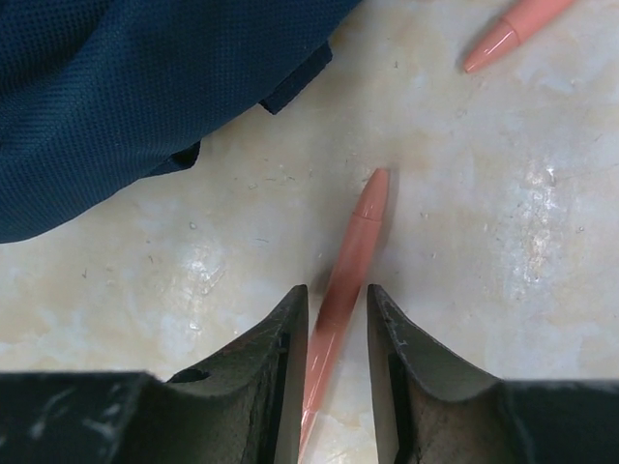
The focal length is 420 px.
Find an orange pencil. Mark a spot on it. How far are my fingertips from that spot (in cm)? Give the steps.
Where the fingertips would meet: pixel (338, 292), depth ≈ 14.9 cm
Orange pencil: pixel (347, 277), depth ≈ 14.6 cm
Forward = object depth - fingertip depth = 14.6 - 14.9 = -0.3 cm
Right of the fingertips ≈ 0.3 cm
Down from the fingertips ≈ -0.5 cm
Straight-line distance = sqrt(forward^2 + right^2 + down^2) = sqrt((-0.3)^2 + 0.3^2 + (-0.5)^2) = 0.7 cm
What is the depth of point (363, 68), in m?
0.14
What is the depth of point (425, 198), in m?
0.14
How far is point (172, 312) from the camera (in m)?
0.17
